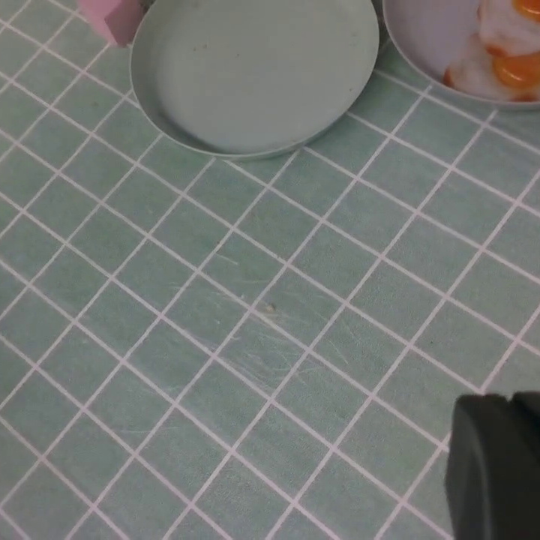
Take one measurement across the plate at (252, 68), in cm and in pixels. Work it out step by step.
Actual size ≈ 17.8 cm
Edges: (132, 79), (367, 79)
Apparent size = 367 − 132 = 235 px
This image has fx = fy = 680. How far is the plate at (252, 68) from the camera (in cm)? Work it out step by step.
Distance from the camera = focal length × actual size / apparent size = 680 × 17.8 / 235 = 51.5 cm
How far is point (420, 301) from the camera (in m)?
0.435
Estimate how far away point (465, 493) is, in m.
0.095
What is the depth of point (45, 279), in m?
0.494
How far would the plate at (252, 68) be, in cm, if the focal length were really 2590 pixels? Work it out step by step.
Distance from the camera = focal length × actual size / apparent size = 2590 × 17.8 / 235 = 196.2 cm
